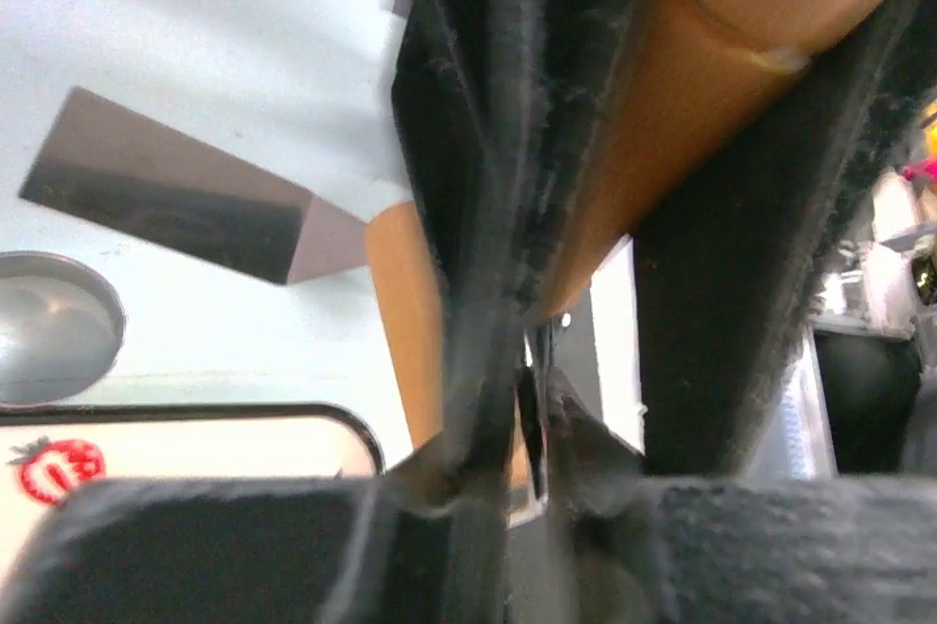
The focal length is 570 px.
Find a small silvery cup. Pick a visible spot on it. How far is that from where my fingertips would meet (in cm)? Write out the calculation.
Where the fingertips would meet: at (527, 382), depth: about 14.9 cm
Small silvery cup: at (38, 322), depth: about 27.6 cm
Ahead = object depth - fingertip depth = 27.6 - 14.9 = 12.7 cm
Right of the fingertips: about -24.3 cm
Down from the fingertips: about -1.3 cm
Straight-line distance = sqrt(ahead^2 + right^2 + down^2) = sqrt(12.7^2 + (-24.3)^2 + (-1.3)^2) = 27.4 cm
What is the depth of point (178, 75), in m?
0.34
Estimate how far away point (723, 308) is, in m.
0.08
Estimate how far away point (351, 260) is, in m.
0.39
